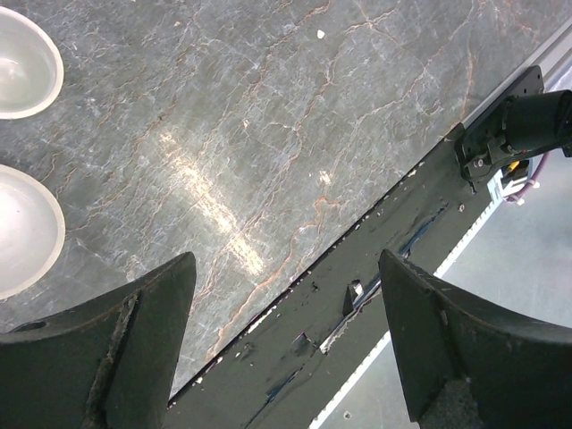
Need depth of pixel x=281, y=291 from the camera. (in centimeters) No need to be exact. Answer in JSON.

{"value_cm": 28}

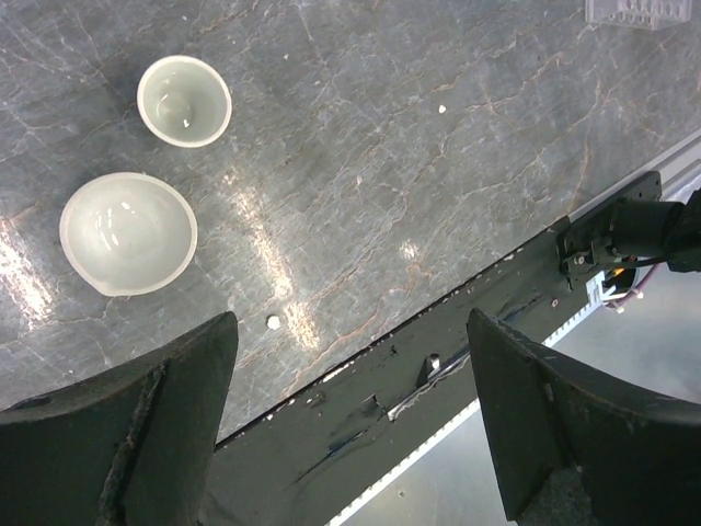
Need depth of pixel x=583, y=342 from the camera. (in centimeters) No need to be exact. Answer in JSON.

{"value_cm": 50}

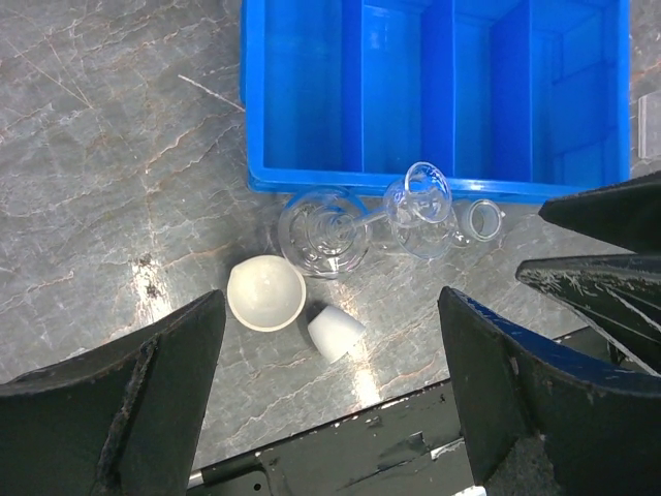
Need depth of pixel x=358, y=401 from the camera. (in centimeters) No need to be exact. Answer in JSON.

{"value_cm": 39}

